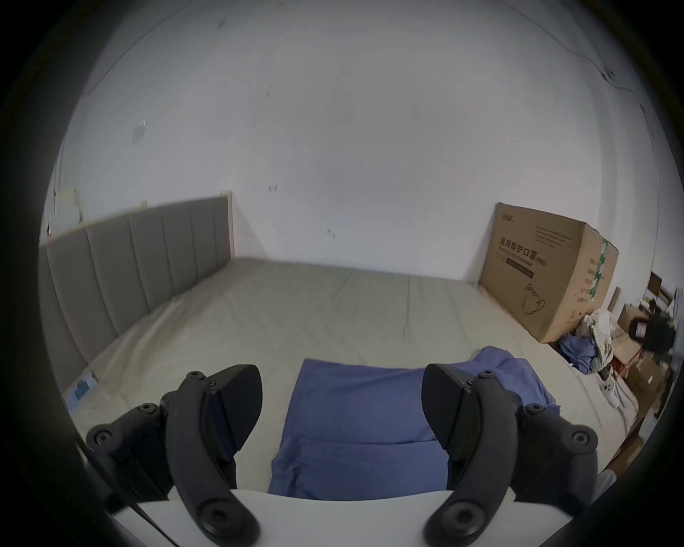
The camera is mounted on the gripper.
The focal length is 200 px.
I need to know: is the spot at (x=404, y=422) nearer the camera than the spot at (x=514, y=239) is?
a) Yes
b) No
a
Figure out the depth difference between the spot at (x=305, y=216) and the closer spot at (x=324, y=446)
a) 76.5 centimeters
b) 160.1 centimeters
a
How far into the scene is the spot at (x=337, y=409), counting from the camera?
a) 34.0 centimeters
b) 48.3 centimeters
a
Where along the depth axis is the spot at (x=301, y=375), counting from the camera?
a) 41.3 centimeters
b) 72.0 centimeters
a
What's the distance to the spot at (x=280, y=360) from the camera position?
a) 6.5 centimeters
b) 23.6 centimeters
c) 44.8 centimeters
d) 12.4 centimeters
c
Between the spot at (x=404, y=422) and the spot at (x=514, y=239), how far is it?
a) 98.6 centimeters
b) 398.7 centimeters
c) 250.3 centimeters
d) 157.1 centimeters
a
